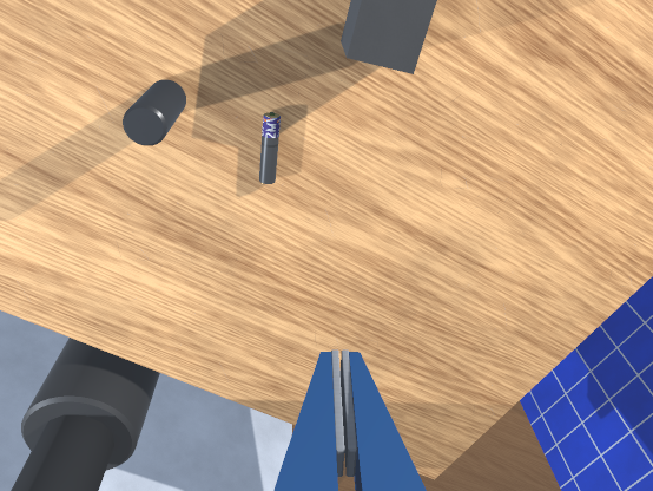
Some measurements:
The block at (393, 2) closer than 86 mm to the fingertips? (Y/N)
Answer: N
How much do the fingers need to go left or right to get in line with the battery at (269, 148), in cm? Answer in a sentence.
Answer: Measured left/right from the fingertips, the battery at (269, 148) sits 3.5 cm to the left.
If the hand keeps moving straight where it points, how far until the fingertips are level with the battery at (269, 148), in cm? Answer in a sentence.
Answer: The axial distance from the jaws to the battery at (269, 148) is 17.9 cm.
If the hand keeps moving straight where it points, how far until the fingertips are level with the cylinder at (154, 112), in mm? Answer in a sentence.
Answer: Projected onto the approach axis, the distance from the fingertips to the cylinder at (154, 112) comes to 136 mm.
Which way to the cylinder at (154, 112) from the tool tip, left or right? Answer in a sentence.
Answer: To bring the tool in line with the cylinder at (154, 112), nudge it left.
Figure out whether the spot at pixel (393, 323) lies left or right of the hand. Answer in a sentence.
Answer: For alignment with the spot at pixel (393, 323), the direction of travel is right.
